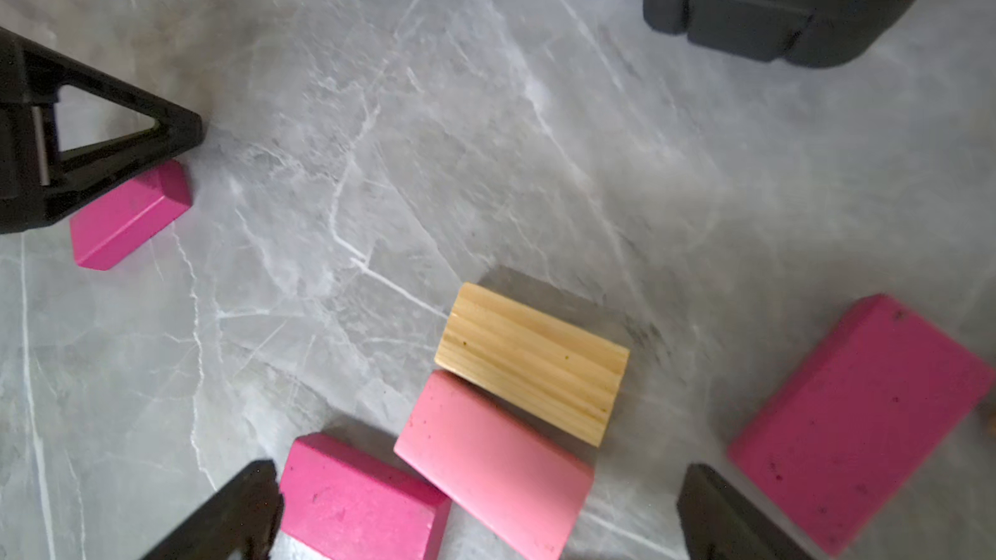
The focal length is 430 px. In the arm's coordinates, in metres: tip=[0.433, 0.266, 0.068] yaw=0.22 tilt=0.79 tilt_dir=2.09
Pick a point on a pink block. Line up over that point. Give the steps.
Pink block: at (493, 471)
Where the gripper would land: (522, 455)
Offset right in the image: about -0.009 m
Offset up in the image: about -0.005 m
Image right, in the arm's axes = (cos(yaw), sin(yaw)) = (cos(0.22), sin(0.22)) = (0.976, 0.218)
Image up, in the arm's axes = (-sin(yaw), cos(yaw)) = (-0.218, 0.976)
Move = offset right * image right + offset up * image up = -0.009 * (0.976, 0.218) + (-0.005) * (-0.218, 0.976) = (-0.008, -0.007) m
Target = tip + move = (0.433, 0.266) + (-0.008, -0.007) = (0.425, 0.259) m
Length of the move = sqrt((-0.008)^2 + (-0.007)^2) = 0.011 m
Lined up already (within 0.02 m)? 0.011 < 0.02, so yes
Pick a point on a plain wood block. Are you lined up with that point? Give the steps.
Plain wood block: at (533, 361)
Where the gripper would land: (522, 455)
Offset right in the image: about 0.005 m
Offset up in the image: about 0.027 m
Image right, in the arm's axes = (cos(yaw), sin(yaw)) = (cos(0.22), sin(0.22)) = (0.976, 0.218)
Image up, in the arm's axes = (-sin(yaw), cos(yaw)) = (-0.218, 0.976)
Move = offset right * image right + offset up * image up = 0.005 * (0.976, 0.218) + 0.027 * (-0.218, 0.976) = (-0.001, 0.027) m
Target = tip + move = (0.433, 0.266) + (-0.001, 0.027) = (0.432, 0.293) m
Length of the move = sqrt((-0.001)^2 + 0.027^2) = 0.027 m
Lined up (within 0.02 m)? 0.027 >= 0.02, so no
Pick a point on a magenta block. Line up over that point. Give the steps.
Magenta block: at (362, 516)
Where the gripper would land: (522, 455)
Offset right in the image: about -0.056 m
Offset up in the image: about -0.021 m
Image right, in the arm's axes = (cos(yaw), sin(yaw)) = (cos(0.22), sin(0.22)) = (0.976, 0.218)
Image up, in the arm's axes = (-sin(yaw), cos(yaw)) = (-0.218, 0.976)
Move = offset right * image right + offset up * image up = -0.056 * (0.976, 0.218) + (-0.021) * (-0.218, 0.976) = (-0.050, -0.033) m
Target = tip + move = (0.433, 0.266) + (-0.050, -0.033) = (0.383, 0.233) m
Length of the move = sqrt((-0.050)^2 + (-0.033)^2) = 0.060 m
Lined up already (within 0.02 m)? 0.060 >= 0.02, so no
